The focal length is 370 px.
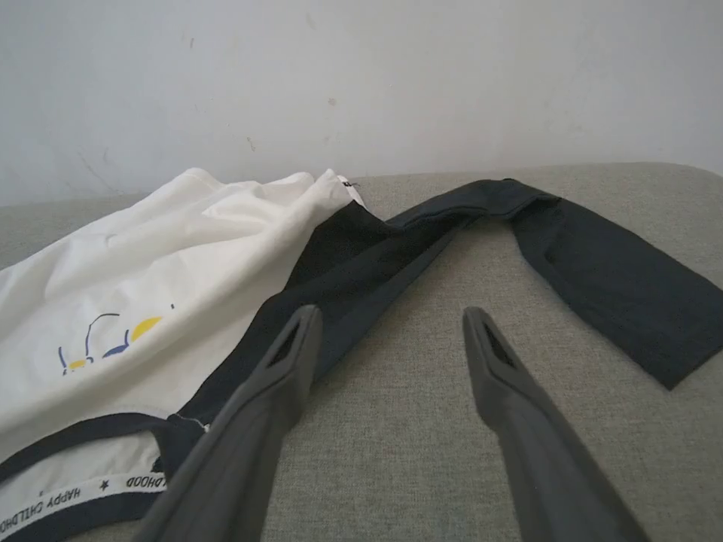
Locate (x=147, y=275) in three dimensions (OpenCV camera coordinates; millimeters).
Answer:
(-159, 4, 288)

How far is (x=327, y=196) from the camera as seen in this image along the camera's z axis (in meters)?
0.237

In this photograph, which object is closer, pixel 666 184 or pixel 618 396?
pixel 618 396

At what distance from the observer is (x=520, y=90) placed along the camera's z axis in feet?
1.395

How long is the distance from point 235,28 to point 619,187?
1.462 feet

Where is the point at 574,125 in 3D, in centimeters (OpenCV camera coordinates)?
(26.6, -18.3, 44.2)

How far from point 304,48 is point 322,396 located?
0.399 m

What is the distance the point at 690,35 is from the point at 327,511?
555 mm

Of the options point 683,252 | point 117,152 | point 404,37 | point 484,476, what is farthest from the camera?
point 117,152

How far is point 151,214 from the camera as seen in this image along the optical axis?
14.63 inches

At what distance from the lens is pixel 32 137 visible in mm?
563

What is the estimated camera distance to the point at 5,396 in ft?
0.770

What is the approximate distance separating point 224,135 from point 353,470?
0.482 metres

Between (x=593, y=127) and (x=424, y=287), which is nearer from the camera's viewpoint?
(x=424, y=287)

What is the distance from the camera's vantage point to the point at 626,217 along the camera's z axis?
291 mm

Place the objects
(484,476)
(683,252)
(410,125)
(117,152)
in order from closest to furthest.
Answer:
(484,476) < (683,252) < (410,125) < (117,152)

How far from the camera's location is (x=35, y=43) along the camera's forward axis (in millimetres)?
467

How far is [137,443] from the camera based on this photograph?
203mm

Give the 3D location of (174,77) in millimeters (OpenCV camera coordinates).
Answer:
(-234, -243, 475)

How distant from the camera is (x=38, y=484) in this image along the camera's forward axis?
0.642 ft

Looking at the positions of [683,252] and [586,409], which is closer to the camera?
[586,409]

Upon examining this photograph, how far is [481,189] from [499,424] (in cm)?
24.6

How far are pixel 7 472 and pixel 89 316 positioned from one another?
104mm
